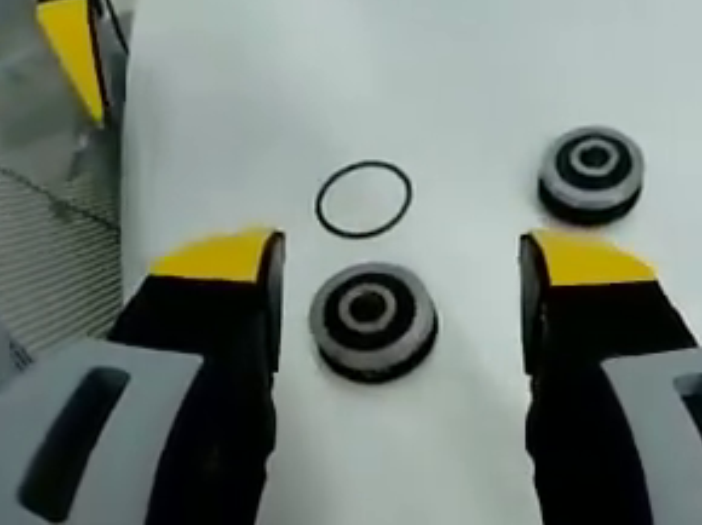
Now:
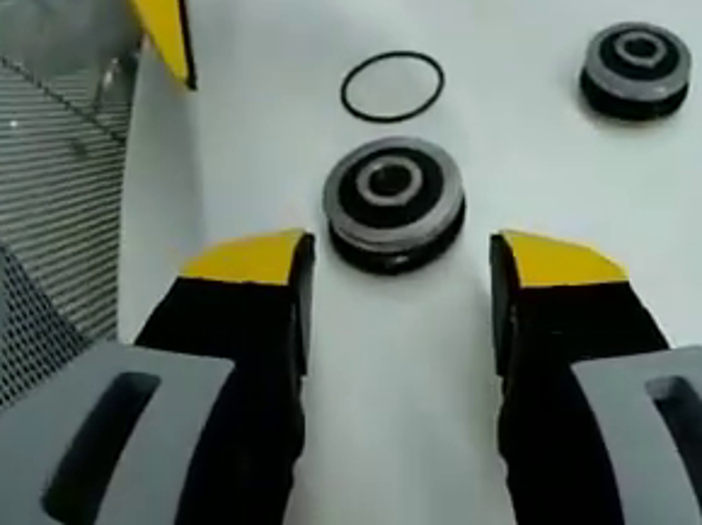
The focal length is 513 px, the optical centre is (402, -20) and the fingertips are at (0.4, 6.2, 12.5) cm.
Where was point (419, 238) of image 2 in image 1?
[398, 356]
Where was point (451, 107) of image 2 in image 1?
[418, 212]
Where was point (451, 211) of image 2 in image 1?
[425, 327]
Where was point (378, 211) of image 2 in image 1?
[359, 335]
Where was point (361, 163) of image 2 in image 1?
[341, 289]
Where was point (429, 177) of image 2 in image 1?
[402, 303]
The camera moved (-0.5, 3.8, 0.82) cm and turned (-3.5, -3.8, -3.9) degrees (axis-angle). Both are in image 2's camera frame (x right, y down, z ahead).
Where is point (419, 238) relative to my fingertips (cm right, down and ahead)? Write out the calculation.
In image 1: (398, 356)
Lens distortion: too large to triangulate
Depth by eye ~ 12.7 cm
Right of the camera ~ 0.5 cm
Down from the camera ~ 7.0 cm
Offset = (right, down, depth) - fingertips = (0.5, 7.0, 12.7) - (0.4, 6.2, 12.5) = (0.1, 0.8, 0.2) cm
Between the fingers? yes
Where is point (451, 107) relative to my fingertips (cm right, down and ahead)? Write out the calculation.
In image 1: (418, 212)
Lens distortion: too large to triangulate
Depth by eye ~ 19.1 cm
Right of the camera ~ 1.9 cm
Down from the camera ~ 4.9 cm
Offset = (right, down, depth) - fingertips = (1.9, 4.9, 19.1) - (0.4, 6.2, 12.5) = (1.5, -1.3, 6.6) cm
Between the fingers? no
